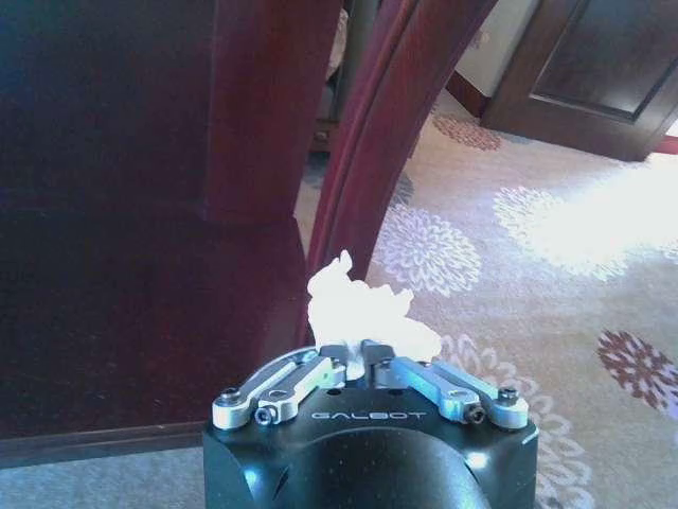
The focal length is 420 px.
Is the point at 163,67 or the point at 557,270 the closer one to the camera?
the point at 163,67

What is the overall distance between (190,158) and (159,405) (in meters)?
0.419

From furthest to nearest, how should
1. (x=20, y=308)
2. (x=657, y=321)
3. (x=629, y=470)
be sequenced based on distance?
(x=657, y=321) > (x=629, y=470) > (x=20, y=308)

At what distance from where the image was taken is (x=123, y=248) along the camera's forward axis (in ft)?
2.333

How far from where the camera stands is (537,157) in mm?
1669

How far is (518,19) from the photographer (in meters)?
1.615

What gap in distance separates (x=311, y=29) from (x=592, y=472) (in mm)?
870

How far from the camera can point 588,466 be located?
71.6cm

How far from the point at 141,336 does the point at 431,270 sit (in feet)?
2.128

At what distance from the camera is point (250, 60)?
0.648 metres

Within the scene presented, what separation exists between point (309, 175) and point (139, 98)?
55.0 centimetres

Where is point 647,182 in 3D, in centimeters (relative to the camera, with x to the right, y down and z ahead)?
(136.2, -32.2, 178.4)

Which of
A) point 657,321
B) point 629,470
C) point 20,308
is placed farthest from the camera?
point 657,321

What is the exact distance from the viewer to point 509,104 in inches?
67.37

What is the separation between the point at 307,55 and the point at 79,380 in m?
0.578

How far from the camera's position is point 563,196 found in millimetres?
1464

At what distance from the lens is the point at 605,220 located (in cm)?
142.3

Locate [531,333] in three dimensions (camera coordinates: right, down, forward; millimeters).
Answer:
(441, 171, 923)

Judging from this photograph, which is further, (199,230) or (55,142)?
(199,230)

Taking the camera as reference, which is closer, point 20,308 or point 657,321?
point 20,308

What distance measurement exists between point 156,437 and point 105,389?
0.093 meters

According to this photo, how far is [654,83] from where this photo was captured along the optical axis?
5.586 feet

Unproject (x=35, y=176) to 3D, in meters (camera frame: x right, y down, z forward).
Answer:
(-0.499, -0.134, 0.686)
